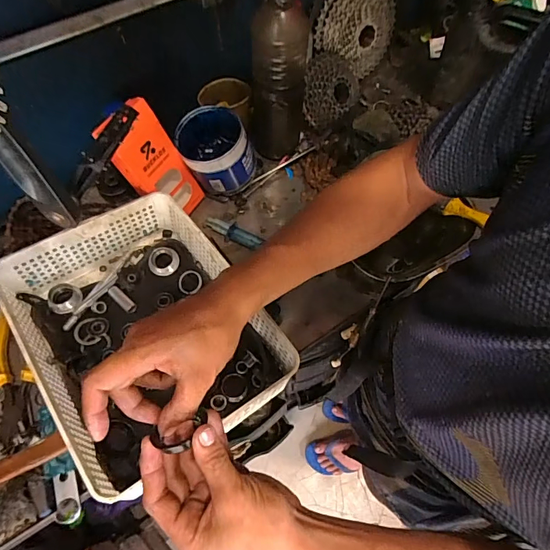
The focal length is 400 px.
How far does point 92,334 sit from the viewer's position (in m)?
0.54

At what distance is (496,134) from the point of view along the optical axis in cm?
29.3

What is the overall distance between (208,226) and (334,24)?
0.38 m

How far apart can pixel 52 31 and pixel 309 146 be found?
0.38 m

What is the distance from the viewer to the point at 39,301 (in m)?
0.56

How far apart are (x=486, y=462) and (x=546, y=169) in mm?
214

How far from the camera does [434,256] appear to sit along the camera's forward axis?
1.959 ft

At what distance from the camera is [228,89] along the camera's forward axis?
63.9 centimetres

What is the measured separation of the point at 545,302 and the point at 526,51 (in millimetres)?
169

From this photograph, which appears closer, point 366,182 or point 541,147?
point 541,147

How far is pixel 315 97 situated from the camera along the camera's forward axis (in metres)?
0.66

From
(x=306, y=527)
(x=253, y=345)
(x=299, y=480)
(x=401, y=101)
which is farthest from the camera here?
(x=299, y=480)

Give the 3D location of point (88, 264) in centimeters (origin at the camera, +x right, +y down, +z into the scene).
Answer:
(-27.0, -1.5, 59.1)

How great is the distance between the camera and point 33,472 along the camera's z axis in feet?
1.59

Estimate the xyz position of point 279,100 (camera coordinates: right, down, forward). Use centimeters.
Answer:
(0.7, -24.9, 57.7)

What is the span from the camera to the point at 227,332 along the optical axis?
1.106 feet

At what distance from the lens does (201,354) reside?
0.33 meters

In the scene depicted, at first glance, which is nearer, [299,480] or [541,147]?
[541,147]

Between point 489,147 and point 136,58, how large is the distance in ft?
1.52

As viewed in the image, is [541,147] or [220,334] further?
[220,334]

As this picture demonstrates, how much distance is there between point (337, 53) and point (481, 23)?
0.22 m

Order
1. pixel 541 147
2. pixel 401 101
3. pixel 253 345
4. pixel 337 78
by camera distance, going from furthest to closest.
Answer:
pixel 401 101
pixel 337 78
pixel 253 345
pixel 541 147

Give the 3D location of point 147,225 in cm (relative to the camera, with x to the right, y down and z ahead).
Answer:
(-19.2, -7.5, 61.2)
